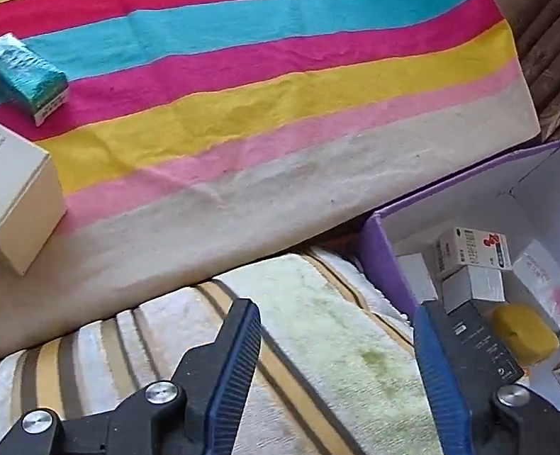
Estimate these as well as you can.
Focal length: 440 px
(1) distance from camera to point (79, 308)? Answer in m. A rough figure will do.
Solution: 0.21 meters
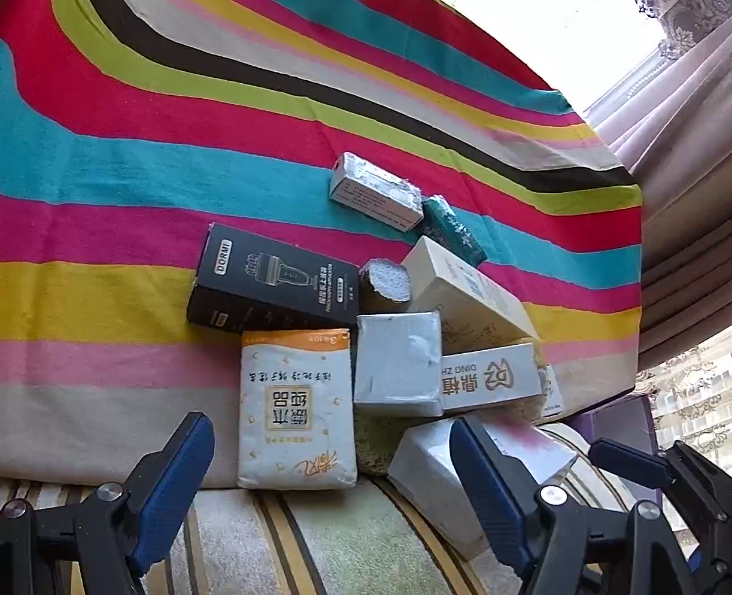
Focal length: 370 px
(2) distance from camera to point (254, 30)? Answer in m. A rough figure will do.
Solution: 0.34 meters
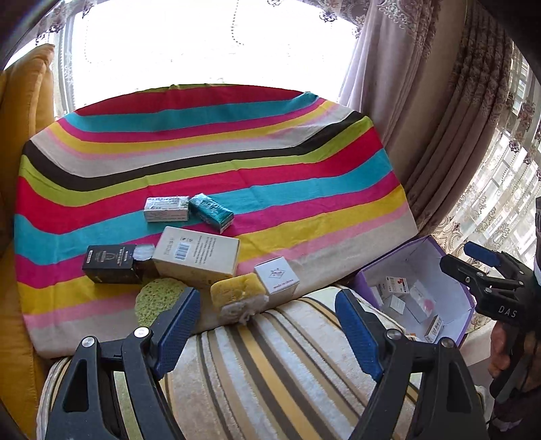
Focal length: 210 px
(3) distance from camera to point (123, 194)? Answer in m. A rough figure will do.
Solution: 0.33 meters
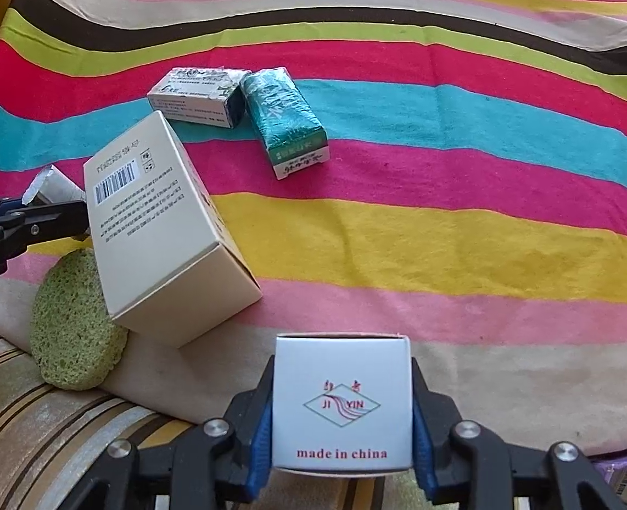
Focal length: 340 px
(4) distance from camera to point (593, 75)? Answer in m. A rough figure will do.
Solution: 0.21 meters
